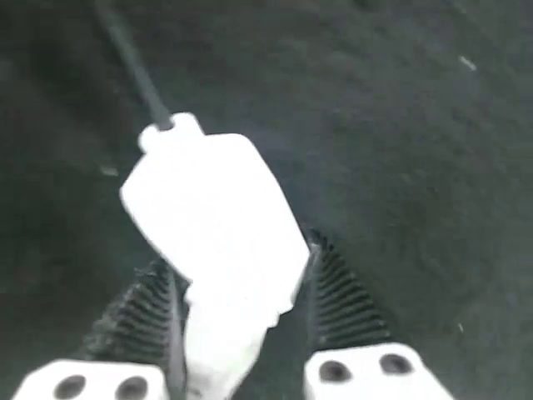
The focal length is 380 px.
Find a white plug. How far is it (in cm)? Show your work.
Pixel: (202, 196)
Edges: (173, 265), (297, 224)
Size in the image = sqrt((297 - 173)**2 + (265 - 224)**2) = 131 px
Actual size ~ 3.6 cm
Distance = focal length * actual size / size in the image = 380 * 3.6 / 131 = 10.4 cm
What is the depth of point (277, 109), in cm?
10.9
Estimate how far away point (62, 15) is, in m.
0.096
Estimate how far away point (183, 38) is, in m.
0.101
